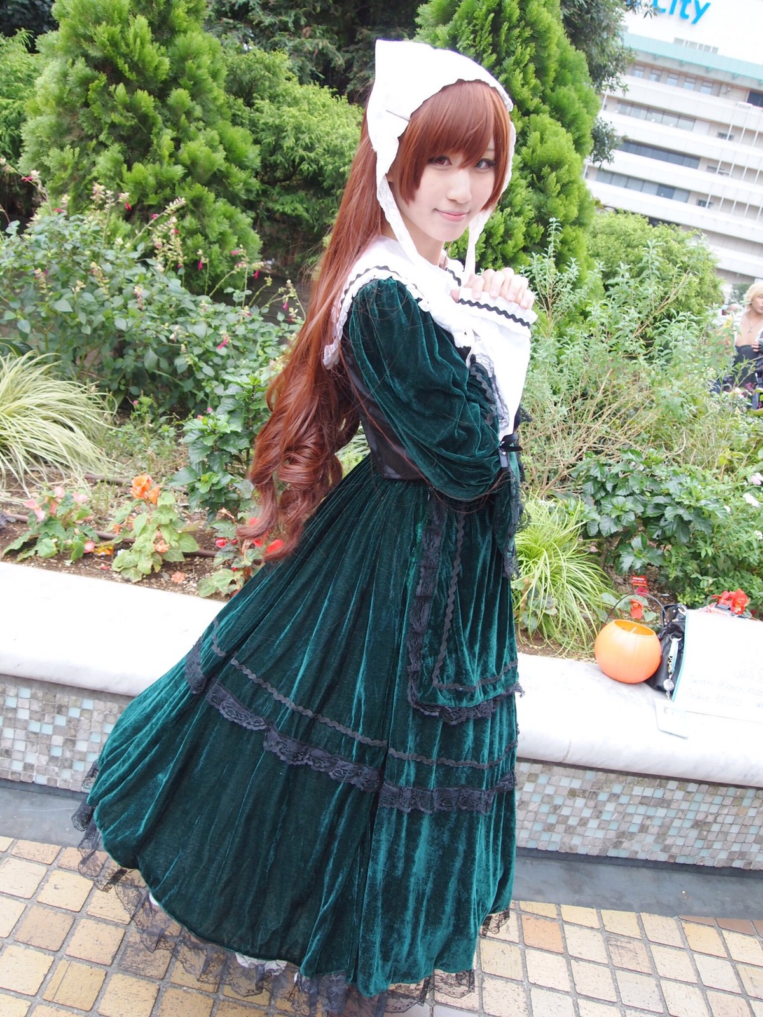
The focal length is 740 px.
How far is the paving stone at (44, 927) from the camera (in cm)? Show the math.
Edges: (22, 920), (67, 934)
Real size ≈ 10.8 cm
Size in pixels = √((67 − 22)² + (934 − 920)²) = 47 px
Depth = focal length × real size / size in pixels = 740 × 10.8 / 47 = 170.0 cm
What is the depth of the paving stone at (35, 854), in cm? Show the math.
Edges: (13, 847), (56, 856)
Real size ≈ 11.3 cm
Size in pixels = √((56 − 13)² + (856 − 847)²) = 44 px
Depth = focal length × real size / size in pixels = 740 × 11.3 / 44 = 190.0 cm
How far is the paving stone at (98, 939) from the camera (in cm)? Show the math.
Edges: (72, 936), (118, 948)
Real size ≈ 10.8 cm
Size in pixels = √((118 − 72)² + (948 − 936)²) = 48 px
Depth = focal length × real size / size in pixels = 740 × 10.8 / 48 = 166.5 cm
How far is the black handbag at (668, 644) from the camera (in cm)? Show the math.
Edges: (678, 604), (660, 691)
Real size ≈ 26.6 cm
Size in pixels = √((678 − 660)² + (691 − 604)²) = 89 px
Depth = focal length × real size / size in pixels = 740 × 26.6 / 89 = 221.2 cm
